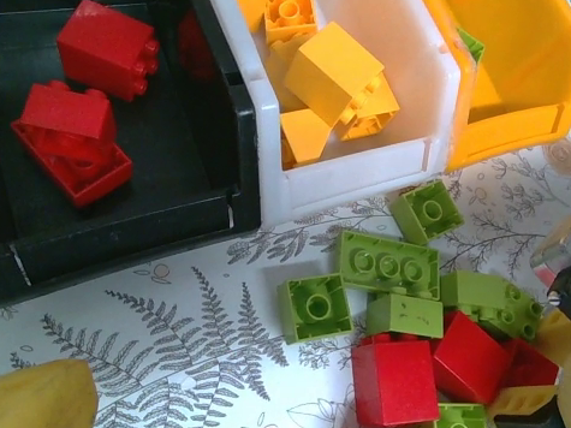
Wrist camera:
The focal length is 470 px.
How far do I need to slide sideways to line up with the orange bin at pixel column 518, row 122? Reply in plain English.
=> That's 5.1 inches to the right.
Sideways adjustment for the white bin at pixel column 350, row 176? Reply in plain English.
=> Approximately 0.6 inches to the right.
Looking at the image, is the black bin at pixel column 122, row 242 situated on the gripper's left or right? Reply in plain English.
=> For the black bin at pixel column 122, row 242, it's left.
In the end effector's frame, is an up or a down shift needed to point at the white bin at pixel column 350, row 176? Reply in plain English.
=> For pointing at the white bin at pixel column 350, row 176, the required vertical shift in the end effector's frame is down.
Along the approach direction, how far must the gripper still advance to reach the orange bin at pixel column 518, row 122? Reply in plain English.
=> 9.2 inches more.
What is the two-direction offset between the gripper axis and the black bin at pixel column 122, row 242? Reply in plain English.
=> You'd move 3.5 inches to the left and 1.3 inches down.
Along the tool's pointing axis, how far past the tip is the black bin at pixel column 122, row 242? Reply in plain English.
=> 4.3 inches ahead.
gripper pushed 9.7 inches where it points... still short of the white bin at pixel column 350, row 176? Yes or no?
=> No
